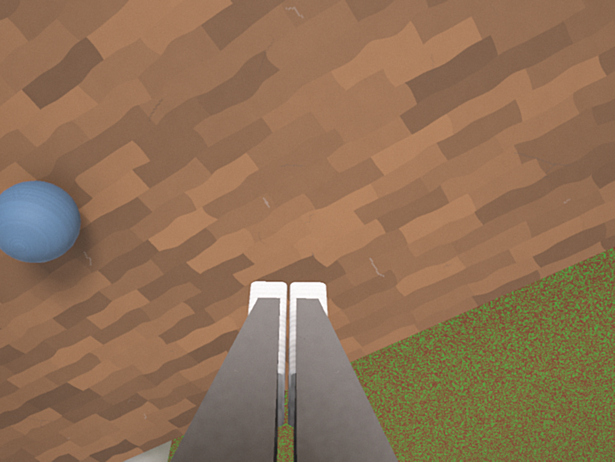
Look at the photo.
Tell me which way, left or right, the TCP should go for the ball seen at 38,222. Left
Sideways distance, fingertips to the spot at pixel 170,399? (Unit: mm) 90 mm to the left
Gripper aimed at the spot at pixel 284,39, within 39 mm? Yes
how much to nudge the hand left or right for the spot at pixel 63,2
(Unit: mm) 94 mm to the left
How far does the hand need to go straight ahead to be even with the ball seen at 38,222? (Unit: mm) Around 106 mm
